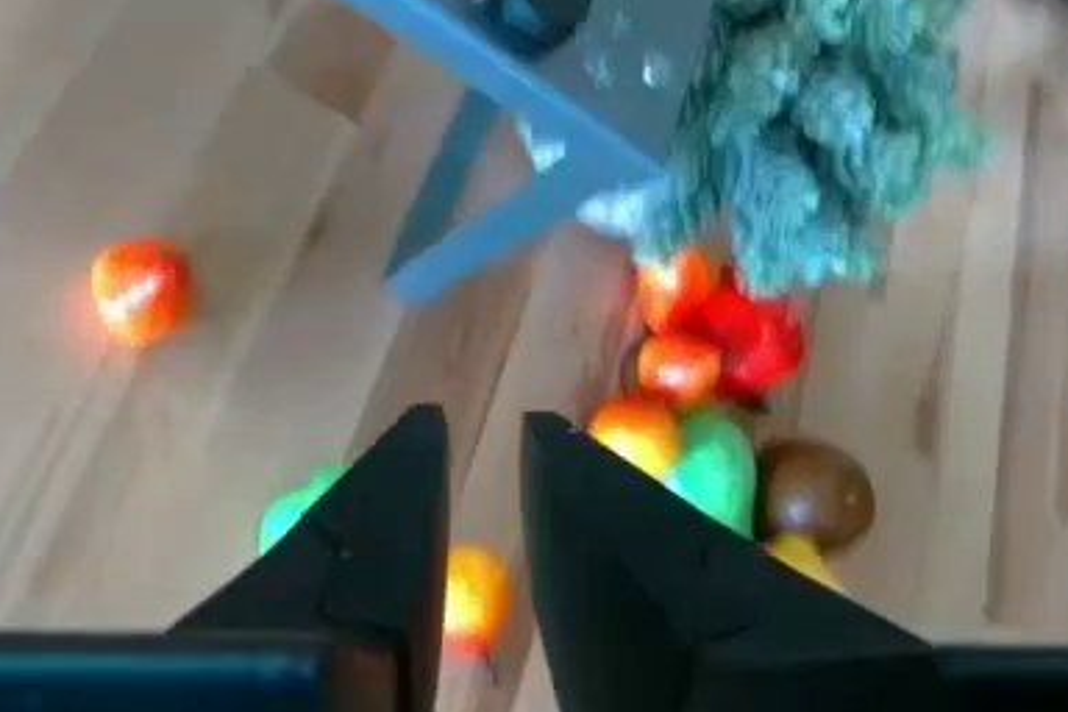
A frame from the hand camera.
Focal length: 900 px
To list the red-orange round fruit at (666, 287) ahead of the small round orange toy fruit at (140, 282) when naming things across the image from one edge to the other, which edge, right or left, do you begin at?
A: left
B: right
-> B
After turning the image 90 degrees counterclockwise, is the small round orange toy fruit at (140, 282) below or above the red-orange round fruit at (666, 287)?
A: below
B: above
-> A
